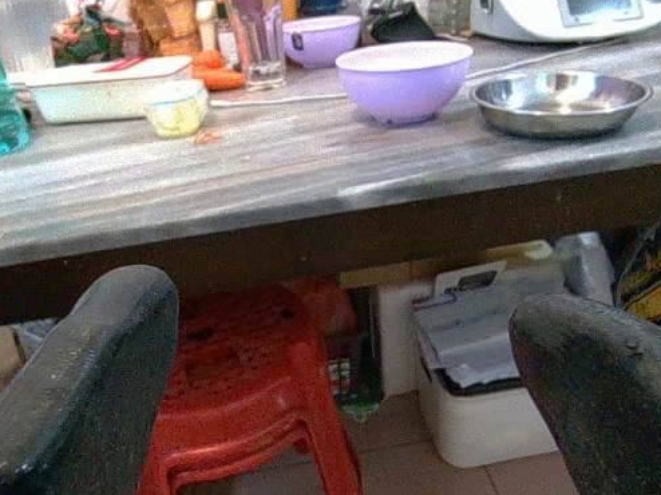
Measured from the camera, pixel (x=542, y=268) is 105 centimeters away.
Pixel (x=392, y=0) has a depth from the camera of 92 centimeters.
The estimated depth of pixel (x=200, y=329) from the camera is 70 centimeters.
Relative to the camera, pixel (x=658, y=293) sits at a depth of 94 centimeters.
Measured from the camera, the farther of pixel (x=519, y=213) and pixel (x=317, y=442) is pixel (x=317, y=442).
